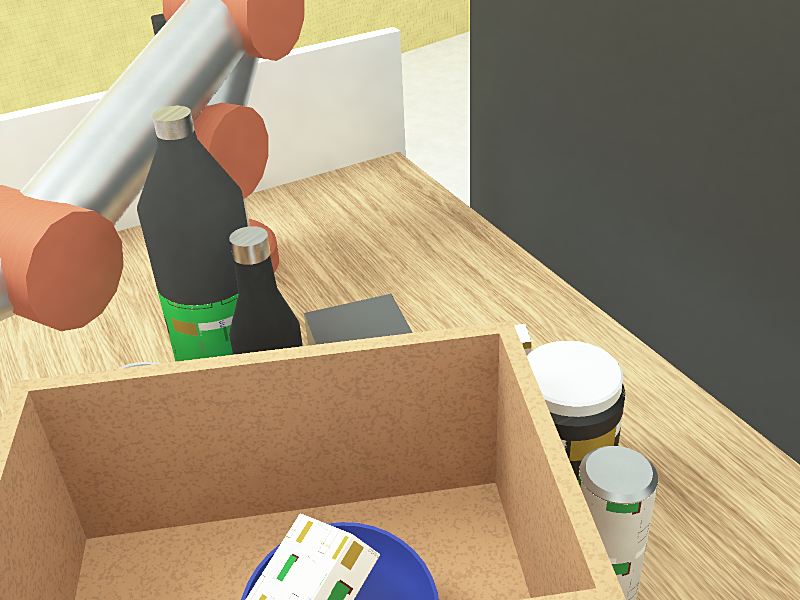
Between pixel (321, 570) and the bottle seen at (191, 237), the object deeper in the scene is the bottle seen at (191, 237).
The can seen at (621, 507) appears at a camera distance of 582 mm.
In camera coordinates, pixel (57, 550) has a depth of 661 mm.
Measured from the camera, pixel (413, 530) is 728 mm away.
